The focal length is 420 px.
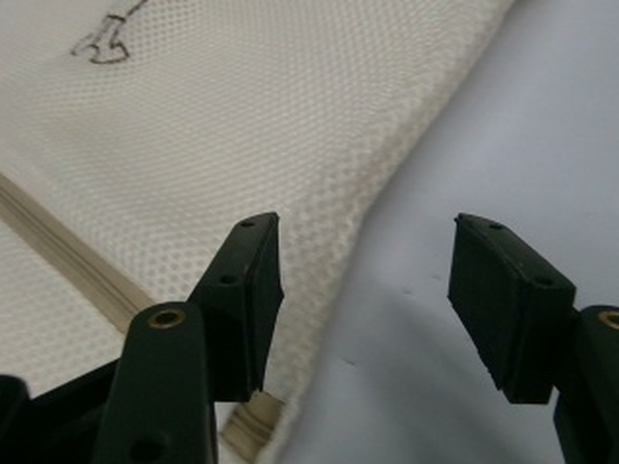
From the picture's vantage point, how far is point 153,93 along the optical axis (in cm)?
19.3

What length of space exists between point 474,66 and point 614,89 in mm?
51

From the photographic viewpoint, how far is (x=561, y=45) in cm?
16.4

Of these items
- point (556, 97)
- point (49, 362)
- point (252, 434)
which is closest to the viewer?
point (252, 434)

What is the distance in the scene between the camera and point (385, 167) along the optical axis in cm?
14.2

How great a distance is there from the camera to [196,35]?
0.20 metres

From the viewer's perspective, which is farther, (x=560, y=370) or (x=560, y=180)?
(x=560, y=180)

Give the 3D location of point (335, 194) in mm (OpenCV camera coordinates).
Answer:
(8, -11, 127)

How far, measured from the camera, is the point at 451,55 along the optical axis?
16.1 centimetres

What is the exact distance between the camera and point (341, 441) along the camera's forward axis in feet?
0.36

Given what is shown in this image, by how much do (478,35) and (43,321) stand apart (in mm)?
190

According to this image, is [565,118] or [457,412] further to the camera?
[565,118]

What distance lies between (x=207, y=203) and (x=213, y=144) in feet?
0.10

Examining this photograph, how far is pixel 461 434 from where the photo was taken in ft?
0.35

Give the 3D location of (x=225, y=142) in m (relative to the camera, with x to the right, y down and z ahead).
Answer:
(-0.033, -0.036, 0.168)

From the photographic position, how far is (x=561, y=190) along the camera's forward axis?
13.3 cm

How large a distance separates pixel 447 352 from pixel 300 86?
0.12 meters

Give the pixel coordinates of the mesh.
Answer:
[240, 145]
